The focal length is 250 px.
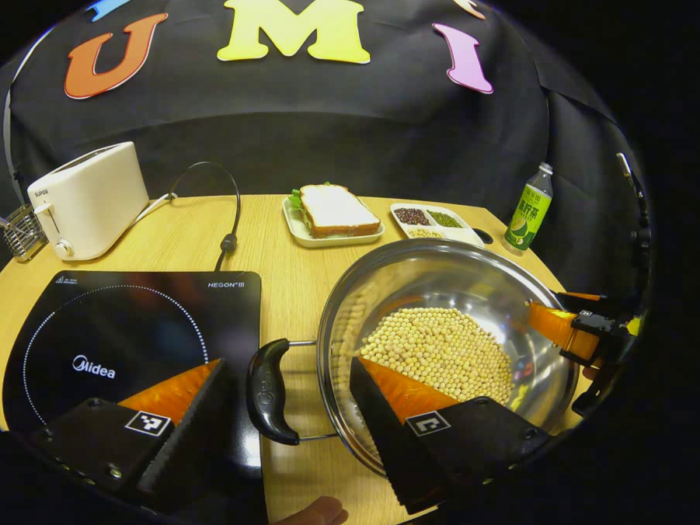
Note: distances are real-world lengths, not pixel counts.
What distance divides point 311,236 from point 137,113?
0.52m

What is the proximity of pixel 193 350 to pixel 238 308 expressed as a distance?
0.180 ft

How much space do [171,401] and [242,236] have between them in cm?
29.3

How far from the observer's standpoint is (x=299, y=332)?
21.9cm

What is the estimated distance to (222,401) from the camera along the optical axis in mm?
107

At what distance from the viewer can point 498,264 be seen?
0.799ft

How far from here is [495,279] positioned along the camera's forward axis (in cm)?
24.7

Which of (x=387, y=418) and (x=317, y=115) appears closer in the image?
(x=387, y=418)

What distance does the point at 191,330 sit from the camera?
153 mm

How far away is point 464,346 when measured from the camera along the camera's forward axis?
8.56 inches

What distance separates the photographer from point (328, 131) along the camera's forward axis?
48.8cm

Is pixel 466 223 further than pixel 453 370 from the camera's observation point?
Yes

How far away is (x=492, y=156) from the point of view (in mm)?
542

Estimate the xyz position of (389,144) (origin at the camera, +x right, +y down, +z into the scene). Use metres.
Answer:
(0.107, -0.309, 0.522)

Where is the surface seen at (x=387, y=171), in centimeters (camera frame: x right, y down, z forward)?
(9.9, -24.8, 56.4)

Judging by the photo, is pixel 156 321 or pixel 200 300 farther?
pixel 200 300

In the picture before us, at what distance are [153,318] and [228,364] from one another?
0.08 metres

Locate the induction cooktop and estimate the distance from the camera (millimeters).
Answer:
(127,341), 123 millimeters
